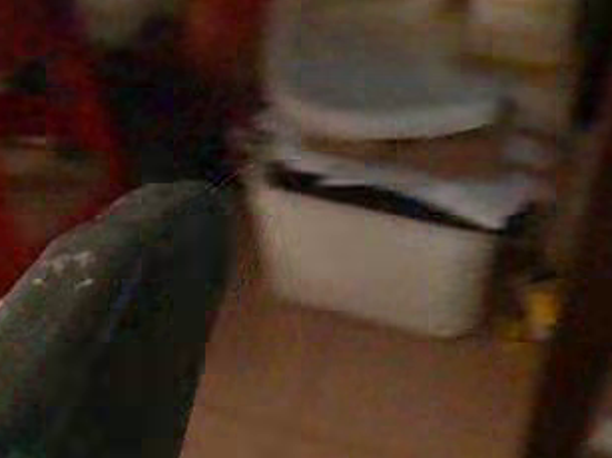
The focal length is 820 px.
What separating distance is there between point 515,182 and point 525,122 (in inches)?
4.58

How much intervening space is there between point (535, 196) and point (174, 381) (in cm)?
84.4

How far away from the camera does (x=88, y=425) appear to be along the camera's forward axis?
0.223ft

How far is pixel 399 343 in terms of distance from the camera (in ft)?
3.395

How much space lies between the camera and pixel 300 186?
0.941 metres

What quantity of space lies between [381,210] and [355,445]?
0.874 feet

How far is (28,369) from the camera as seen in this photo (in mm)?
67

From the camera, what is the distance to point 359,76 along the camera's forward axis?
996 millimetres

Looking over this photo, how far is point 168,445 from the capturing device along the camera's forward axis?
0.276ft

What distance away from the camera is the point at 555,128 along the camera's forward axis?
3.149 feet

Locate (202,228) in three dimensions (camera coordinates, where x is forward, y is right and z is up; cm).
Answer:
(9.3, -1.1, 0.0)

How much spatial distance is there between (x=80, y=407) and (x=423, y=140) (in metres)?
0.898

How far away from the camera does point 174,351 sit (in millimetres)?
84

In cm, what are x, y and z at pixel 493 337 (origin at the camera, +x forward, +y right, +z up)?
(103.3, 24.4, -14.1)

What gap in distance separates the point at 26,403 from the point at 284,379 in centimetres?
95.1

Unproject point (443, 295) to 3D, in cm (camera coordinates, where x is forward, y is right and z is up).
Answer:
(97.1, 16.8, -8.1)

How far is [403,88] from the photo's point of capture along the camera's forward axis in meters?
0.974
